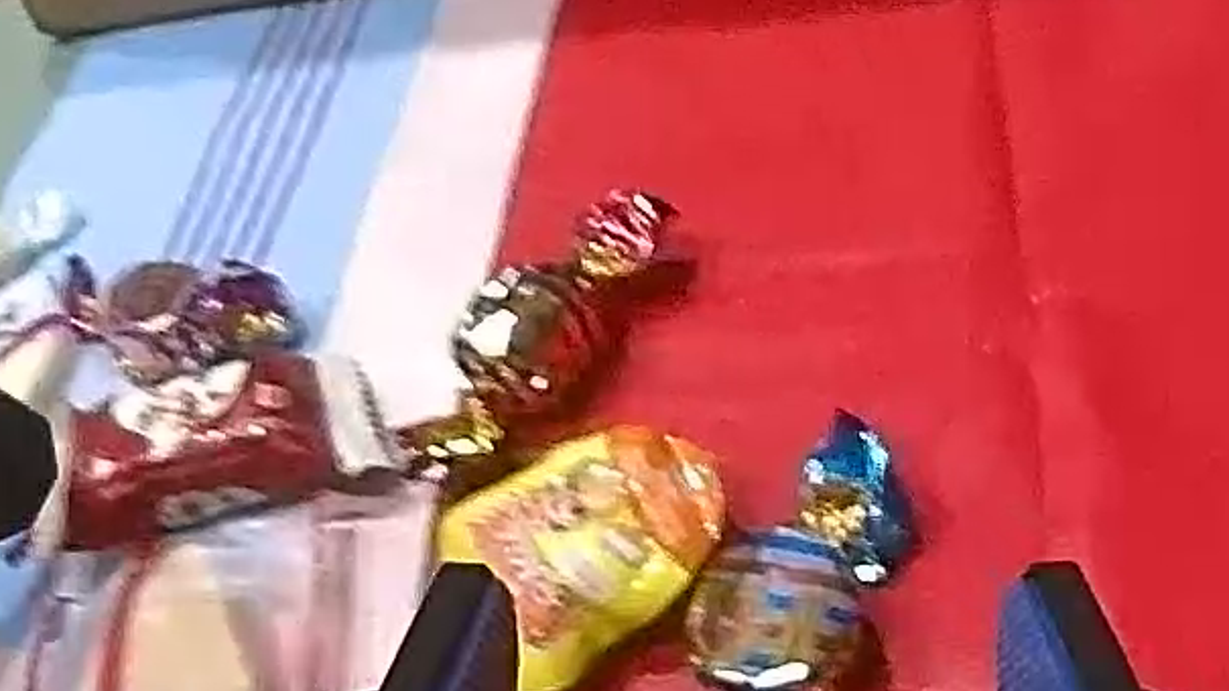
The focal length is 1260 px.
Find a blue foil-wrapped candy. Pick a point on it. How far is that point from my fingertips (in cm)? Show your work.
Where the fingertips would meet: at (766, 601), depth ≈ 12.9 cm
Blue foil-wrapped candy: at (777, 618), depth ≈ 15.9 cm
Forward = object depth - fingertip depth = 15.9 - 12.9 = 3.0 cm
Right of the fingertips ≈ 0.2 cm
Down from the fingertips ≈ 1.1 cm
Distance = sqrt(forward^2 + right^2 + down^2) = sqrt(3.0^2 + 0.2^2 + 1.1^2) = 3.2 cm
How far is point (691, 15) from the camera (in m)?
0.274
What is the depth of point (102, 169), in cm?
27.4
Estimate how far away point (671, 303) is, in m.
0.219
